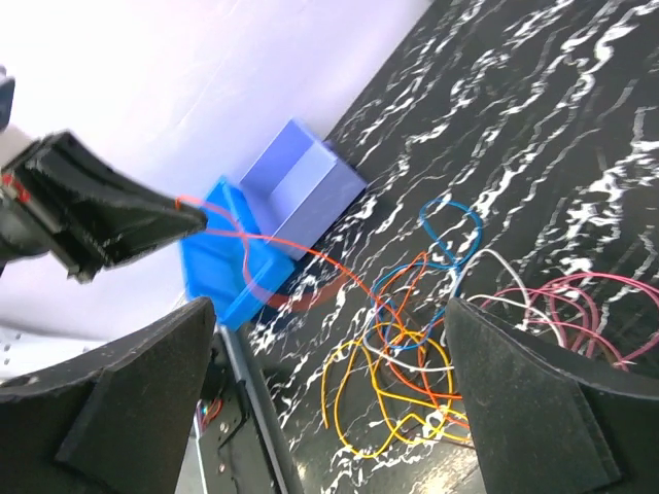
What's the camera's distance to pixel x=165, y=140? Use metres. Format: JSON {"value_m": 0.729}
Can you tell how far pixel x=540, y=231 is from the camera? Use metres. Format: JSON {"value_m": 0.408}
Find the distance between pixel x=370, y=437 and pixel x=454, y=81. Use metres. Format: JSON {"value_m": 0.499}
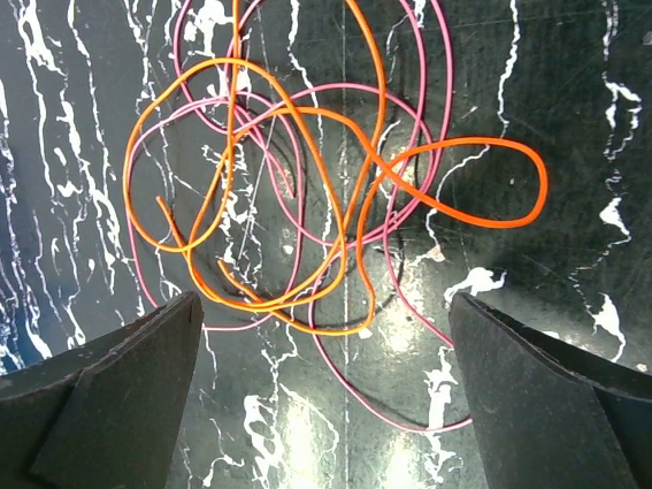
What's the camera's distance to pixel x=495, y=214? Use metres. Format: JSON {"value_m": 0.153}
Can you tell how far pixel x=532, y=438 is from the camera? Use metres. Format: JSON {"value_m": 0.090}
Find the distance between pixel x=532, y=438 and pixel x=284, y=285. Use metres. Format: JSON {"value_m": 0.135}
